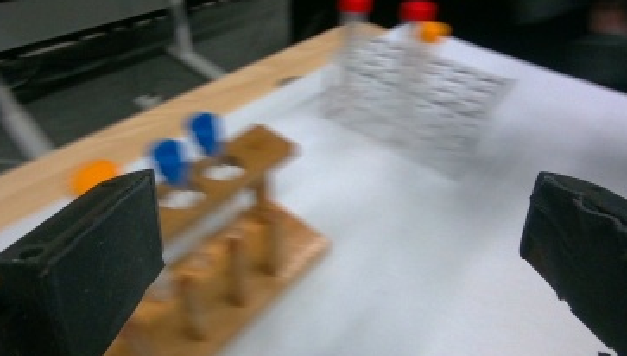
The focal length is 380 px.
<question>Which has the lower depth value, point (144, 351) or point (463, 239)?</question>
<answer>Point (144, 351)</answer>
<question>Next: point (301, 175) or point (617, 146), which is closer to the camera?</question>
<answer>Point (301, 175)</answer>
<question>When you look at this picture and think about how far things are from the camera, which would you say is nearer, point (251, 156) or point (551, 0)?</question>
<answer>Point (251, 156)</answer>
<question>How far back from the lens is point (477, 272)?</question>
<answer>27.6 centimetres</answer>
